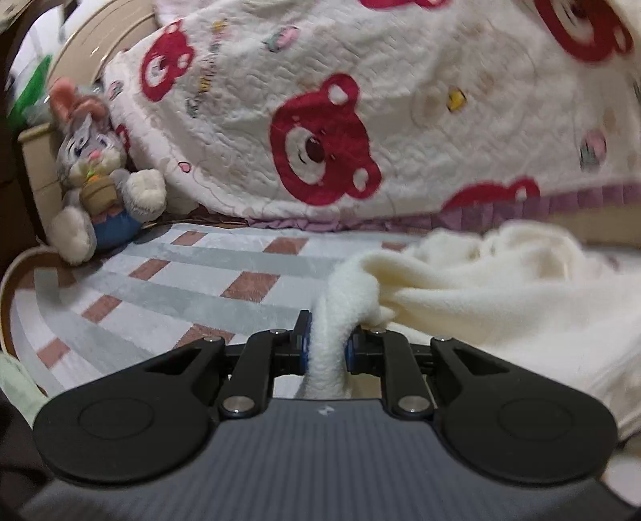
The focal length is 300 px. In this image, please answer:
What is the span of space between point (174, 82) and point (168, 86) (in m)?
0.023

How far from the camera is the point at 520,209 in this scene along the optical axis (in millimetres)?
459

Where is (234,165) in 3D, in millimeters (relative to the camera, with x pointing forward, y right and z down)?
(632, -199, -182)

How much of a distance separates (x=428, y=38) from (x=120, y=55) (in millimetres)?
945

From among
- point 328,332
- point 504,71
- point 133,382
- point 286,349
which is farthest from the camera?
point 504,71

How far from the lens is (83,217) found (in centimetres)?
47.5

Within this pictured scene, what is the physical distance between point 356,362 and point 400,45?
1.676 ft

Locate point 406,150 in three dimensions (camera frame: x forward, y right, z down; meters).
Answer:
(0.495, 0.145, -0.170)

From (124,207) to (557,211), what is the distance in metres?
0.915

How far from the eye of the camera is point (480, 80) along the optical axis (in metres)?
0.394

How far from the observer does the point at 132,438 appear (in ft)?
0.138

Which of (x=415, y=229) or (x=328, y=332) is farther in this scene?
(x=415, y=229)

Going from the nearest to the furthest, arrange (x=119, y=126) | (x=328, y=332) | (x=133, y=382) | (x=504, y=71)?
1. (x=133, y=382)
2. (x=328, y=332)
3. (x=504, y=71)
4. (x=119, y=126)

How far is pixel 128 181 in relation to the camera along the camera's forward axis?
569 mm

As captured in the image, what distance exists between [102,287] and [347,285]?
553 millimetres

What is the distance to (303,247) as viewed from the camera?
53.3 centimetres

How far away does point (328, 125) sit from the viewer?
0.521 meters

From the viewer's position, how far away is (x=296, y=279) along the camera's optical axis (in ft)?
1.458

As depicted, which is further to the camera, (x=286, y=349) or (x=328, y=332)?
(x=328, y=332)

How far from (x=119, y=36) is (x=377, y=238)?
1.306m

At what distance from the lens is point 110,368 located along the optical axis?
28.7cm

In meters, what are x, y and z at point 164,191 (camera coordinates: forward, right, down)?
(0.640, -0.383, -0.134)

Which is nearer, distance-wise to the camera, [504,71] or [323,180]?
[504,71]
